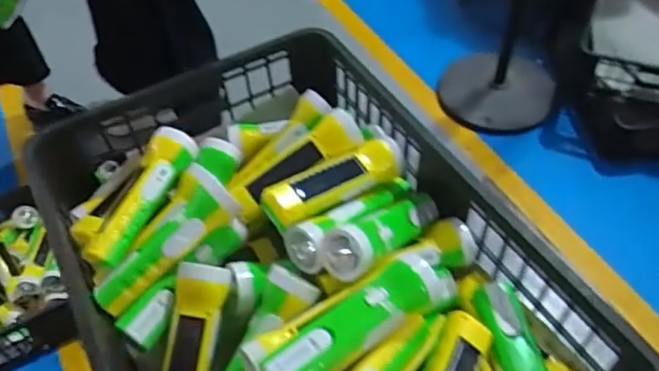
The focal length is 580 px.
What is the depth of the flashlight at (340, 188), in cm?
63.3
